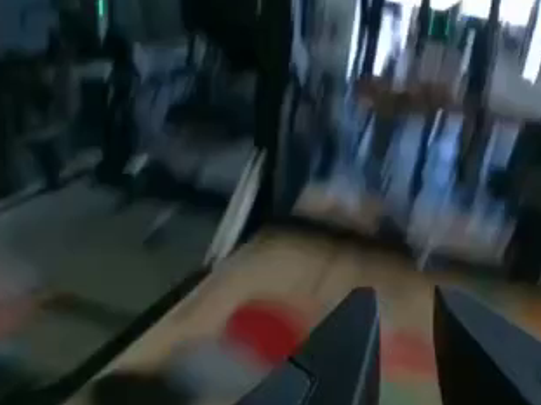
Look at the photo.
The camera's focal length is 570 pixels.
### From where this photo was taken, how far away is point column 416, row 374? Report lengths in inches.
~20.7 inches

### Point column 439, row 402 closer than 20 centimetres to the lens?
no

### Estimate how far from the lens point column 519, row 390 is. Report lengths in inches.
~2.5 inches

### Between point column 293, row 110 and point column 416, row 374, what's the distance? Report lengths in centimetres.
~36.7 centimetres

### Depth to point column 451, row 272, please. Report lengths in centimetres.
~70.9 centimetres

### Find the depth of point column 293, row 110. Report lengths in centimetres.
~73.3 centimetres

